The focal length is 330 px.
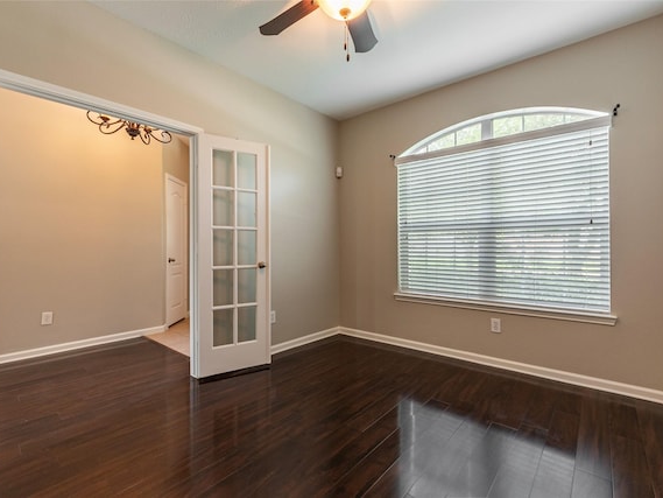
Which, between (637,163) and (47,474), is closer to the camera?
(47,474)

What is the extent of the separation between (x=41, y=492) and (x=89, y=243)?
292 cm

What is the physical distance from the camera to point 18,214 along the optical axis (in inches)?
124

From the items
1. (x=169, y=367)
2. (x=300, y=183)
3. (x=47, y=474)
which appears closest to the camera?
(x=47, y=474)

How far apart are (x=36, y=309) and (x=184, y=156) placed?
2.79 metres

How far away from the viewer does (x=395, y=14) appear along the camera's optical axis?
2.32 meters

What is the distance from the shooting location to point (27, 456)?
169 centimetres

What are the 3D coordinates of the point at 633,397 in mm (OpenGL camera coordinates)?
(2242, -1103, -2518)

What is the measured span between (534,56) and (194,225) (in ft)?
10.8

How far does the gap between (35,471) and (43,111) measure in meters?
3.44

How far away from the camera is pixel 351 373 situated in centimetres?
292

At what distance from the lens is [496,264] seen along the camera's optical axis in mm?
3166

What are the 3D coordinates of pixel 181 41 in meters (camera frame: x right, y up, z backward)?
(-1.24, 1.71, -2.64)

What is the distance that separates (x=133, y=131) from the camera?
11.6 ft

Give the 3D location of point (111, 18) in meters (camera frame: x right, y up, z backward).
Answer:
(-1.60, 1.67, -2.30)

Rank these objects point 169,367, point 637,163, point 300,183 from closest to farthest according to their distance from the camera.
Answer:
point 637,163, point 169,367, point 300,183

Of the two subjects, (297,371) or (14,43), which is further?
(297,371)

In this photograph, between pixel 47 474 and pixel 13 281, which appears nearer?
pixel 47 474

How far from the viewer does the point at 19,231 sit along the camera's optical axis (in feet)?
10.4

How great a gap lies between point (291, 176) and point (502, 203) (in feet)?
7.13

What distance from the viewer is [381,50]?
8.99 ft

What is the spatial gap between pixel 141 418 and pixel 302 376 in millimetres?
1249

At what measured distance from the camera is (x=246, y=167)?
309 cm
